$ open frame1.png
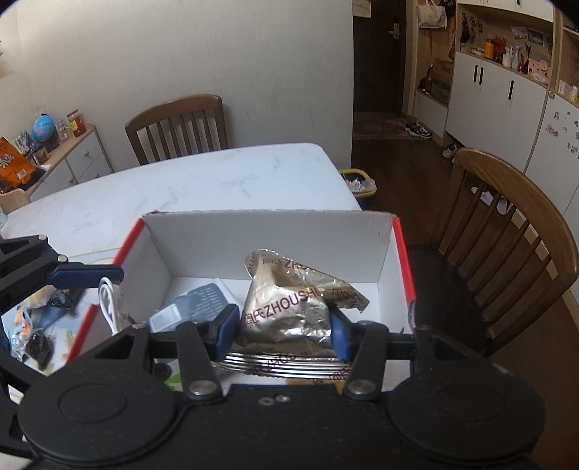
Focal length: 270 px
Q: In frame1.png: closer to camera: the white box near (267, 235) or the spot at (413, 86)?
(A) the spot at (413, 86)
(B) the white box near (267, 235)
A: (B) the white box near (267, 235)
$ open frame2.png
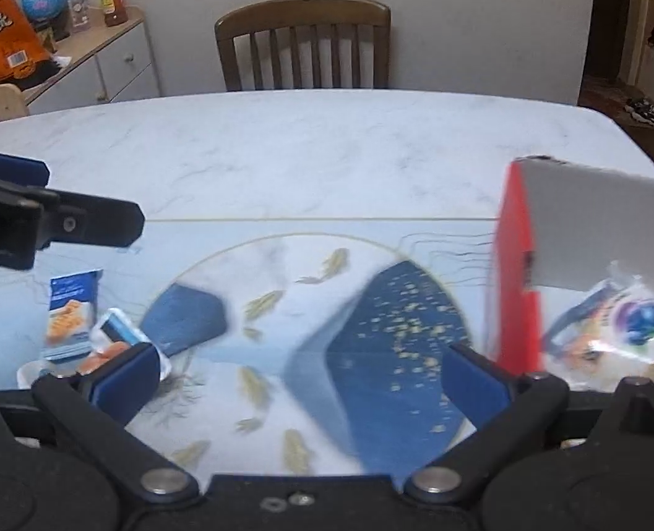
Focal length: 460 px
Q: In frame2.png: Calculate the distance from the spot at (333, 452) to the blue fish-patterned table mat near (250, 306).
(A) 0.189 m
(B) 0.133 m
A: (B) 0.133 m
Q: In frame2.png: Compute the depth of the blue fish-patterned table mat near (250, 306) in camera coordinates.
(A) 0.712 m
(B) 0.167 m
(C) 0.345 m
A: (C) 0.345 m
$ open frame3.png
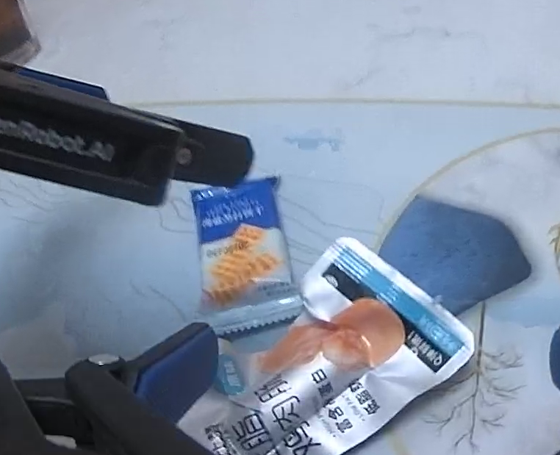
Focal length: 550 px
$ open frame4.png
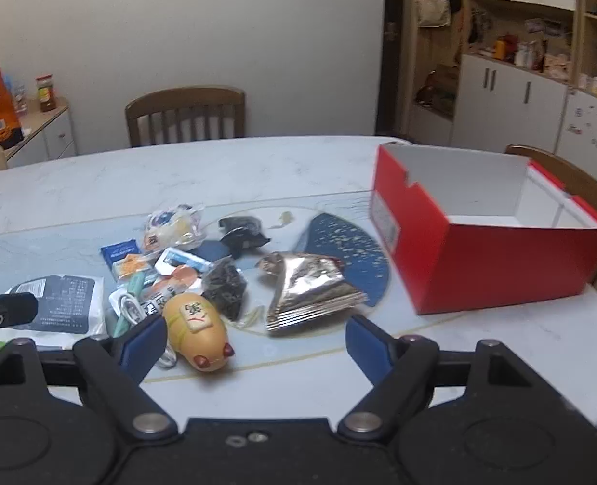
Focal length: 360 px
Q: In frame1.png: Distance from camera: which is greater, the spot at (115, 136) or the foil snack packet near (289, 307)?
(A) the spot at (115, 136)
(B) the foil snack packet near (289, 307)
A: (A) the spot at (115, 136)
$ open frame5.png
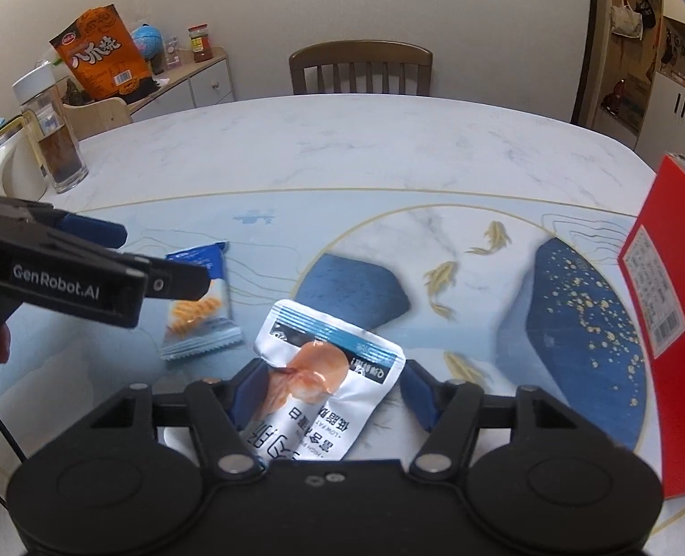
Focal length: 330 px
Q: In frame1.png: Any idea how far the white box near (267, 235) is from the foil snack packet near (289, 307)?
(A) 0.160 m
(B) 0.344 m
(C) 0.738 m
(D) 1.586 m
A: (A) 0.160 m
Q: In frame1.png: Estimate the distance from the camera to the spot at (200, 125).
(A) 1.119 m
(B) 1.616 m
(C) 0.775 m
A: (A) 1.119 m
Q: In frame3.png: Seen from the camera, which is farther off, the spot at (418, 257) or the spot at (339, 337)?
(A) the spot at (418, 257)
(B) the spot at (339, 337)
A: (A) the spot at (418, 257)
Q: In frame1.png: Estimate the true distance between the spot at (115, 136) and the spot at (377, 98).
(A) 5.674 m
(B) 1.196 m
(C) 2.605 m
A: (C) 2.605 m
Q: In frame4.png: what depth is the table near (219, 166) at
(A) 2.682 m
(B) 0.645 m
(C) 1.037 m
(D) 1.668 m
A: (B) 0.645 m
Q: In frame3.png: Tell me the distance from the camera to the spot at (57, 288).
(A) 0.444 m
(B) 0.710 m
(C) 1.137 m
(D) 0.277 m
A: (D) 0.277 m
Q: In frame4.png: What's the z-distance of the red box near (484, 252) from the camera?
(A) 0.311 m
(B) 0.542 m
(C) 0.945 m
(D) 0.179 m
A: (A) 0.311 m
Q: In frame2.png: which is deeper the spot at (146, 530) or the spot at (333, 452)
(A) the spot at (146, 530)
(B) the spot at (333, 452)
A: (B) the spot at (333, 452)
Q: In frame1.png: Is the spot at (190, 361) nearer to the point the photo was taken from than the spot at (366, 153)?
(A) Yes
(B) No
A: (A) Yes
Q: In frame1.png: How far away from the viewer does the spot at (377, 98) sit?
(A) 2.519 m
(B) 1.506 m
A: (A) 2.519 m
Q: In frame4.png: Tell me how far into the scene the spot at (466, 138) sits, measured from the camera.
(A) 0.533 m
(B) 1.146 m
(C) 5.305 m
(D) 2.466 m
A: (D) 2.466 m
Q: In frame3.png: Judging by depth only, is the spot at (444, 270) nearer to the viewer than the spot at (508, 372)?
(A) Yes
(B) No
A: (B) No
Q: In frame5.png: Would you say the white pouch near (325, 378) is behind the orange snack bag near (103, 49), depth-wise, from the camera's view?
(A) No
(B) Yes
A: (A) No
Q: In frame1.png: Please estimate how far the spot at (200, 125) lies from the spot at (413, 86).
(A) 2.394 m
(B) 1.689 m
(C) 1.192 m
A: (A) 2.394 m
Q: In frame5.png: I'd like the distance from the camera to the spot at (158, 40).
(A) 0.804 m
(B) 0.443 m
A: (A) 0.804 m
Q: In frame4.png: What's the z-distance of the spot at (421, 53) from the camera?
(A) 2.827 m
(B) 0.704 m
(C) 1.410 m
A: (A) 2.827 m
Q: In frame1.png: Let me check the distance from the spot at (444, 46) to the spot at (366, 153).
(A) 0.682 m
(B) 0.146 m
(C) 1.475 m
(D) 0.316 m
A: (C) 1.475 m
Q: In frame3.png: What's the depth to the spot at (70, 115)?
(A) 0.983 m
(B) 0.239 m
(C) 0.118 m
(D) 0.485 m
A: (C) 0.118 m
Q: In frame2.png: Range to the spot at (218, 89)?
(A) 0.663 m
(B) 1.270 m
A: (B) 1.270 m
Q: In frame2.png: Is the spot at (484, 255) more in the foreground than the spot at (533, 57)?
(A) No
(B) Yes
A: (B) Yes
